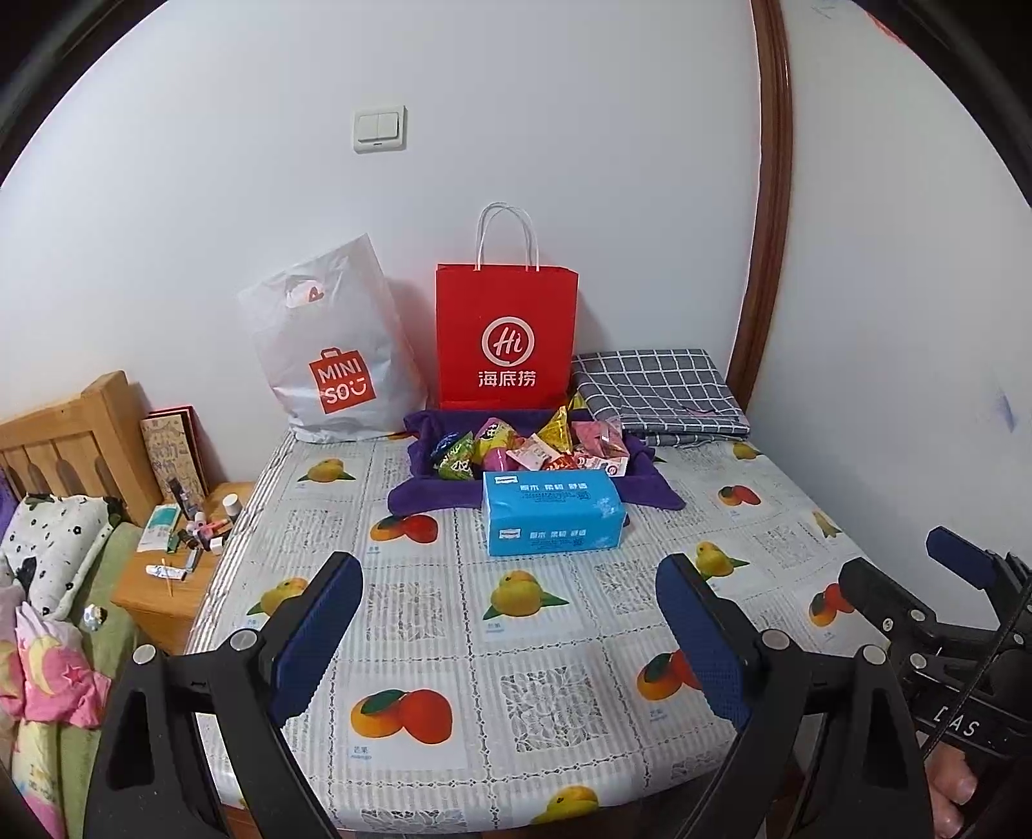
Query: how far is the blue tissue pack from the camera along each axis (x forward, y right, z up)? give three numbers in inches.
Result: [16.6, 2.1, -2.7]
